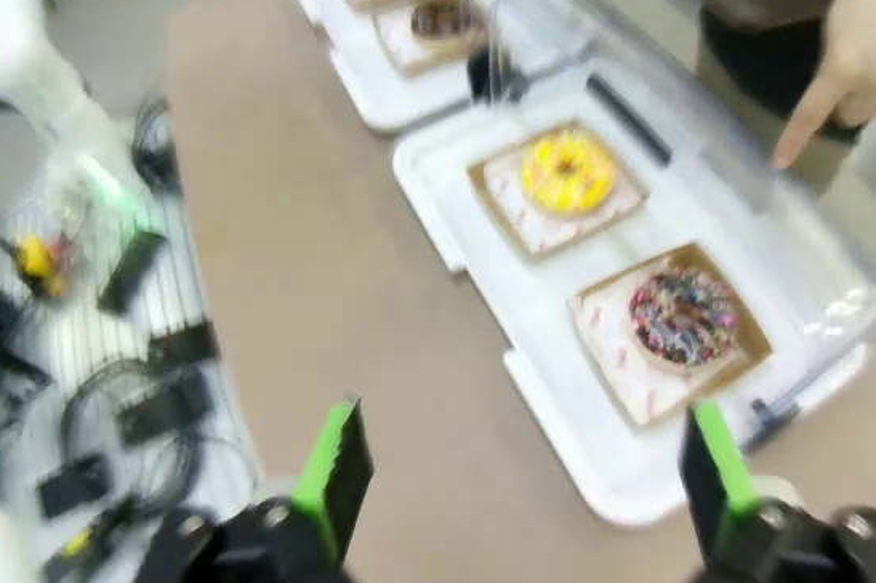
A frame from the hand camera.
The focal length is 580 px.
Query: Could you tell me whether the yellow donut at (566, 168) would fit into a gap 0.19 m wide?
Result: yes
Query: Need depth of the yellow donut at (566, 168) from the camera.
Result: 57.7 cm
